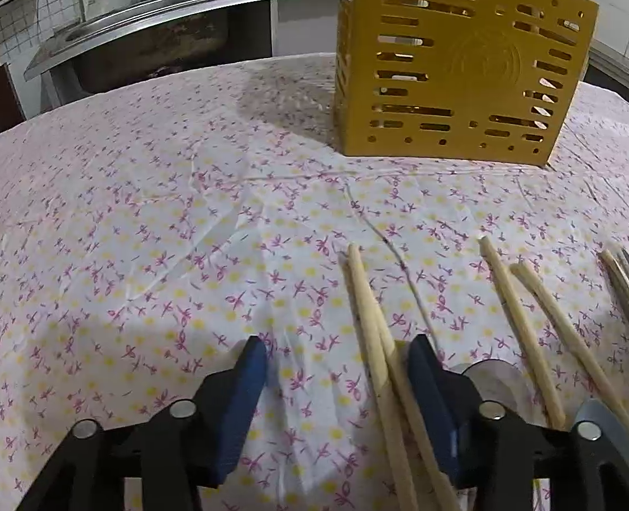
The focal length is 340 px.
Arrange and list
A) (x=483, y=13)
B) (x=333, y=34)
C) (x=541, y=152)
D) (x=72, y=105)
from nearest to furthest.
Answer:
(x=483, y=13), (x=541, y=152), (x=72, y=105), (x=333, y=34)

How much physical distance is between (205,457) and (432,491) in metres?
0.076

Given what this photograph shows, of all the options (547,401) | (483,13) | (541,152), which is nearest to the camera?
(547,401)

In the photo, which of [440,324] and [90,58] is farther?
[90,58]

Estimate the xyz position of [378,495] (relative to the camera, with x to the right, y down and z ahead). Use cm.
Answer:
(1.9, 7.7, 9.0)

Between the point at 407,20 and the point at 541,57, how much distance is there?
0.087 metres

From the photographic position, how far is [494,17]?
131 mm

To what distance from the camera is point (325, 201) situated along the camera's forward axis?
173 mm

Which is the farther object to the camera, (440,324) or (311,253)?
(311,253)

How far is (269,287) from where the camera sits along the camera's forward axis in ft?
0.463

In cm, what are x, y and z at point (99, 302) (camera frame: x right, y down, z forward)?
(-9.9, 2.1, 13.5)

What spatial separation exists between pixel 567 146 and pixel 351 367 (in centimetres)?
26.8

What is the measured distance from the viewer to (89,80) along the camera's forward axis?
65.3 cm

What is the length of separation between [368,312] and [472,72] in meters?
0.144

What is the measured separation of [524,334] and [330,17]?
1086mm

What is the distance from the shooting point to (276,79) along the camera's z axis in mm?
274

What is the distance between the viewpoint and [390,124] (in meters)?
0.190

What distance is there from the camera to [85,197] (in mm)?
179

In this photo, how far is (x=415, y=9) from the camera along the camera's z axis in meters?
0.133

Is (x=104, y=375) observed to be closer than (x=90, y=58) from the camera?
Yes

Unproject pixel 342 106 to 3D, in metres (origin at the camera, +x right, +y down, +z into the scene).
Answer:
(0.016, -0.091, 0.196)

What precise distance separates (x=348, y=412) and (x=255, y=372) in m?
0.035

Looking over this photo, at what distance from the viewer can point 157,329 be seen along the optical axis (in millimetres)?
128
